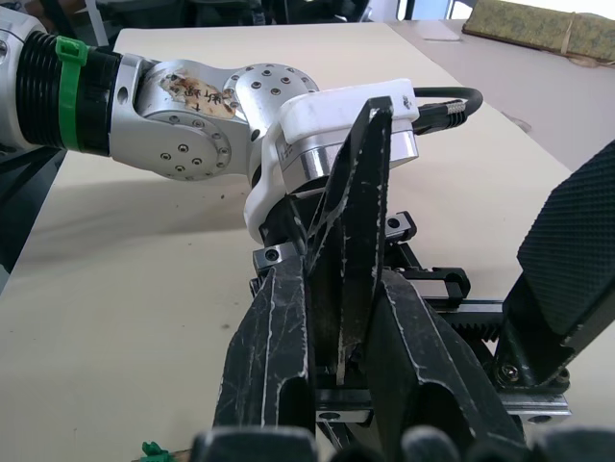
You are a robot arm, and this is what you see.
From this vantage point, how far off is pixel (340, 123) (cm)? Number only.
12.2
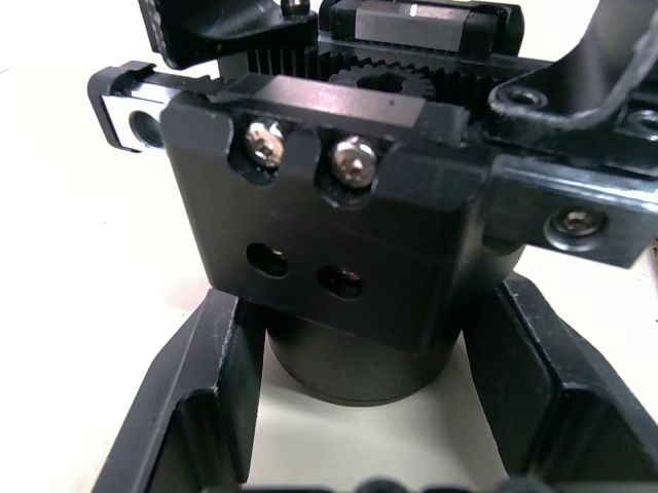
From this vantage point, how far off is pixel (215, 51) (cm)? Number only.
6.4
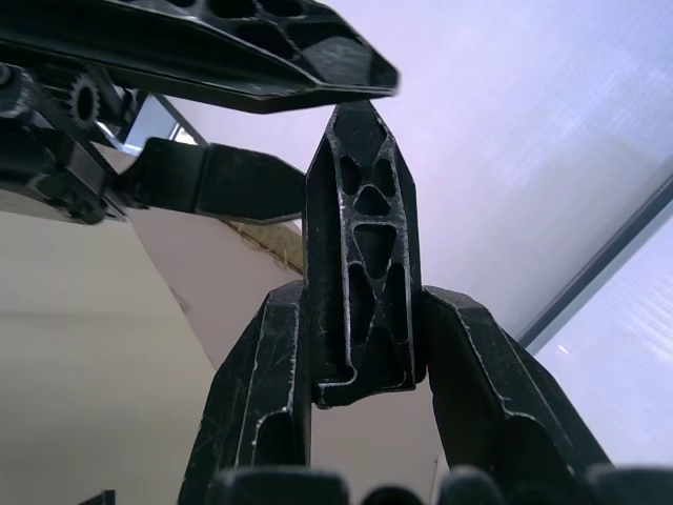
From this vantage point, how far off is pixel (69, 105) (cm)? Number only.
9.3
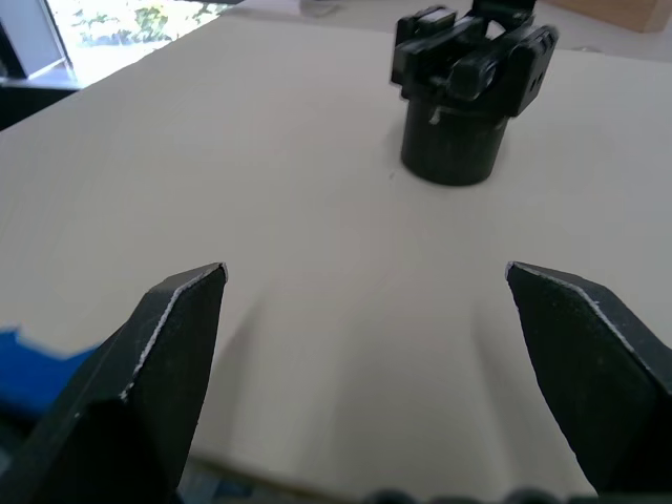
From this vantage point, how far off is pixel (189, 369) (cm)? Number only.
7.4
